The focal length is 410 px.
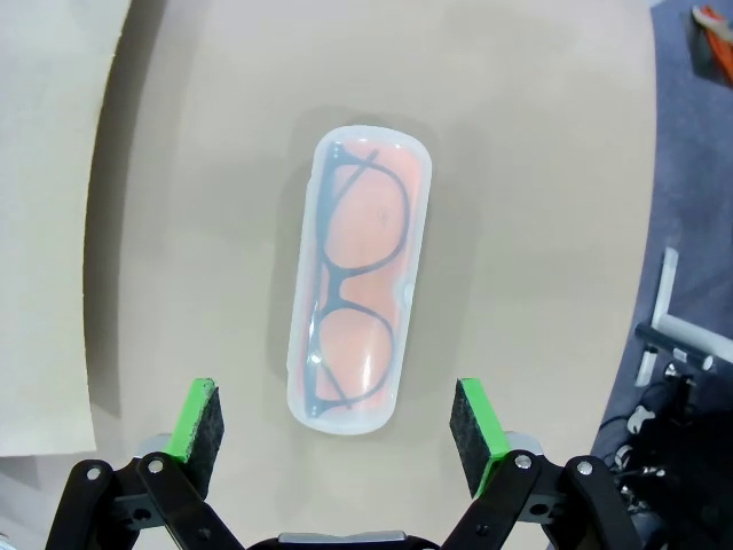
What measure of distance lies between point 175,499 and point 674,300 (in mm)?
1605

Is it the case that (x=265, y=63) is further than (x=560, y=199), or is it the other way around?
(x=560, y=199)

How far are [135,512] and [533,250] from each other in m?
0.235

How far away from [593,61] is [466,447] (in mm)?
254

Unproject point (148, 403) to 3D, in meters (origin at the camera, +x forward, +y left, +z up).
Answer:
(0.238, 0.144, -0.080)

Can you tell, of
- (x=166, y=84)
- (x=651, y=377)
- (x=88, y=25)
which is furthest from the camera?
(x=651, y=377)

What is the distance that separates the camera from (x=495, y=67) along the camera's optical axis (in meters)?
0.218

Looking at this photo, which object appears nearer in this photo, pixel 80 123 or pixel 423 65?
pixel 80 123

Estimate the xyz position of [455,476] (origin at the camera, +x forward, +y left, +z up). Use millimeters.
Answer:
(260, -61, -133)

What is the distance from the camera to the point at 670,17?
101.4cm

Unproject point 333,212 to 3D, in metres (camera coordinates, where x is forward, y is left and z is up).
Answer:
(0.226, 0.018, 0.039)

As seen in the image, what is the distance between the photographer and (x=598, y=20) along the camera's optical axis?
21.5 cm

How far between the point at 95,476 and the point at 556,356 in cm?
25.6

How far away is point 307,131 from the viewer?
0.218m

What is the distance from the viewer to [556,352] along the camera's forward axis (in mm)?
248

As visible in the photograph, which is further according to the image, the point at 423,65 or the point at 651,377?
the point at 651,377

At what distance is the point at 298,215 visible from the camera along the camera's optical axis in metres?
0.225

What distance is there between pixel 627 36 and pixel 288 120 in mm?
247

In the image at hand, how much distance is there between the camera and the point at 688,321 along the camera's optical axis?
4.002 ft

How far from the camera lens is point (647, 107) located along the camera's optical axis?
226mm

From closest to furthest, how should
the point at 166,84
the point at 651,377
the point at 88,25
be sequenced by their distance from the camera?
1. the point at 88,25
2. the point at 166,84
3. the point at 651,377

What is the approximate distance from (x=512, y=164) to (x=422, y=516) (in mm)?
245

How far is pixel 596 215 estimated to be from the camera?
0.236m
